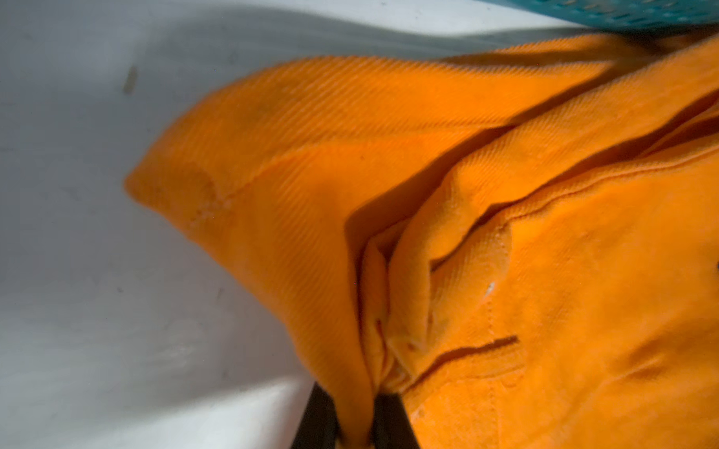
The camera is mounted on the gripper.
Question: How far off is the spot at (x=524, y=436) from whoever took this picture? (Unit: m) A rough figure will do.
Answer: 0.13 m

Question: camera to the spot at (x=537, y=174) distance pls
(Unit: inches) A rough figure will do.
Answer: 4 in

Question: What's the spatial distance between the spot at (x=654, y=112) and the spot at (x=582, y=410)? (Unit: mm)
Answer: 148 mm

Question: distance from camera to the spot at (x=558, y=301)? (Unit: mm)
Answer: 132 mm

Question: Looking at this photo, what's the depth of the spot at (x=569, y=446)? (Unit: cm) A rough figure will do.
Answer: 15 cm

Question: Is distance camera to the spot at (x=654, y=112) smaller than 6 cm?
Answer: No

